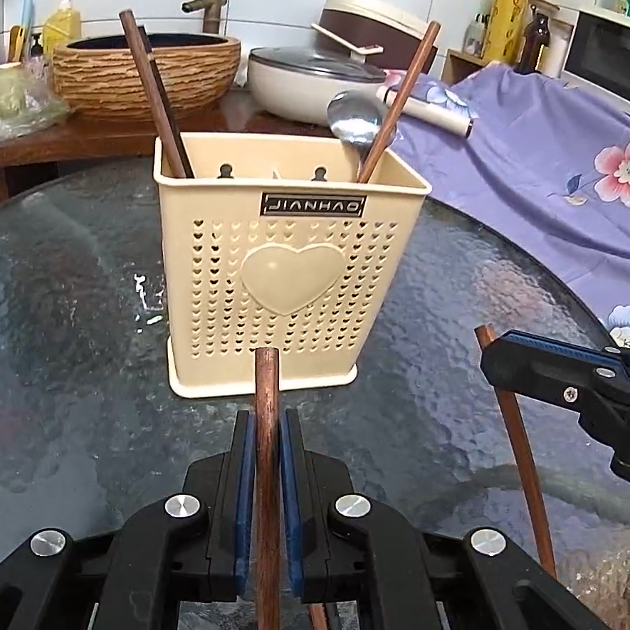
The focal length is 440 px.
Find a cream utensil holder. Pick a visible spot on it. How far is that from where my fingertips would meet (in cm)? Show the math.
Where the fingertips would meet: at (269, 423), depth ≈ 13.1 cm
Cream utensil holder: at (284, 259), depth ≈ 22.4 cm
Ahead = object depth - fingertip depth = 22.4 - 13.1 = 9.3 cm
Right of the fingertips ≈ 0.8 cm
Down from the fingertips ≈ -6.0 cm
Total distance = √(ahead² + right² + down²) = √(9.3² + 0.8² + (-6.0)²) = 11.1 cm
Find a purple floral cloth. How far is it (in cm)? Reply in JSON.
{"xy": [553, 169], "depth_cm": 74.9}
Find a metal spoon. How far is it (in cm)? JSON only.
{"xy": [355, 114], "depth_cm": 25.9}
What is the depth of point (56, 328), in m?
0.318
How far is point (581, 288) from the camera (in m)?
0.641
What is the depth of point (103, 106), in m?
0.679
